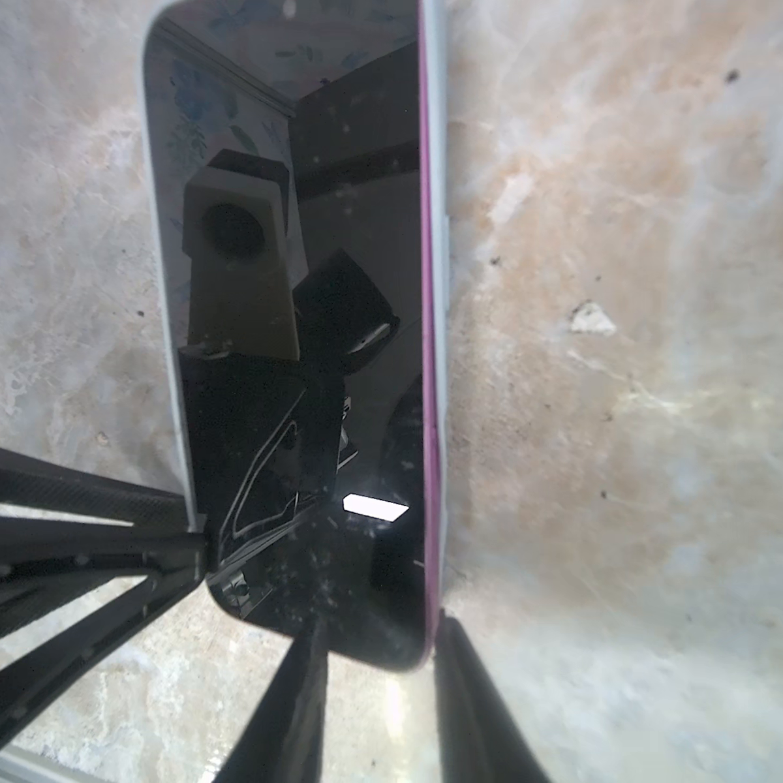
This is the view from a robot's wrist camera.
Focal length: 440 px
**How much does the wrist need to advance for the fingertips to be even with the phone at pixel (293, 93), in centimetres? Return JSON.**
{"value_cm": 5.7}

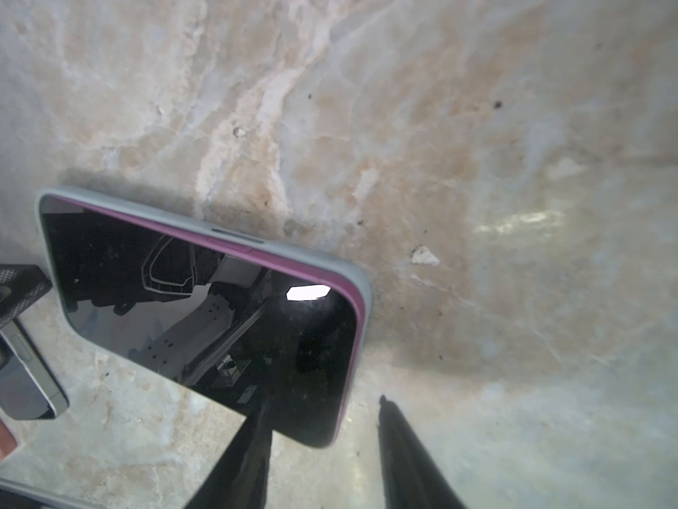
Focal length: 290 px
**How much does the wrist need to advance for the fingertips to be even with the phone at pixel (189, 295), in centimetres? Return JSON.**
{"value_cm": 3.3}

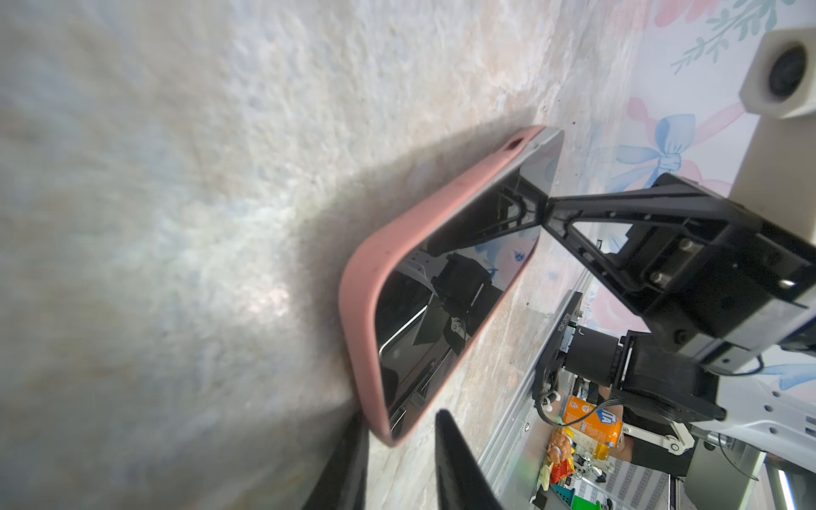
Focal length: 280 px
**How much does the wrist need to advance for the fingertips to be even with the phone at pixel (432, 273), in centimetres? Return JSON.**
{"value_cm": 1.5}

